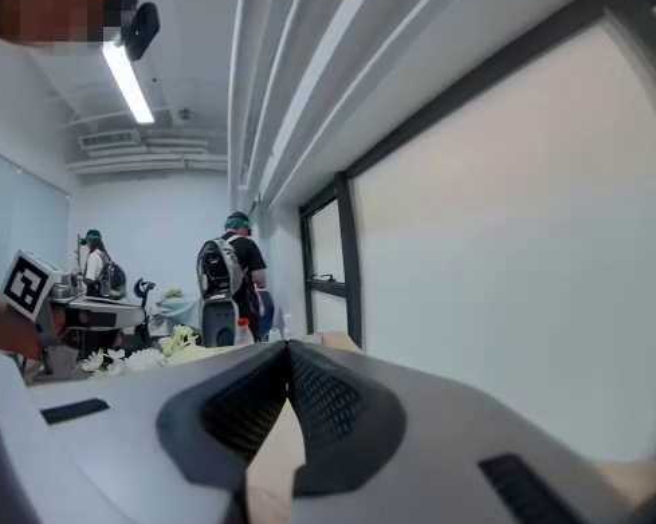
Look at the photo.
Of the surface at 342,199 and the surface at 140,152, which lies nearer to the camera?
the surface at 342,199
Between the surface at 377,339 and the surface at 220,208, which is at greater depth?
the surface at 220,208
How far does the surface at 357,204 lie from the point of view of this shot? Measure in meters.
about 1.37 m
Does the surface at 314,266 fall at a range of less than 4 m from the camera? Write 1 for yes and 0 for no.
1
distance camera the surface at 110,185
Measure in meters.
about 1.86 m
